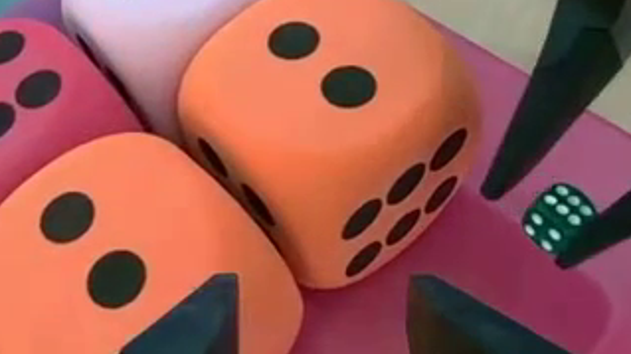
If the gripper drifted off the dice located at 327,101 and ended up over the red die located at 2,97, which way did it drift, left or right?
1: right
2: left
2
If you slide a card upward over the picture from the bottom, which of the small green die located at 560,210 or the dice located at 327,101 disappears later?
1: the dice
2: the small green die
1
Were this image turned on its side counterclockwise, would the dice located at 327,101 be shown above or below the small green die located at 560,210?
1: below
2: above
1
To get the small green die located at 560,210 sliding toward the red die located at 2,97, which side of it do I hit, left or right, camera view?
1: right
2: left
1
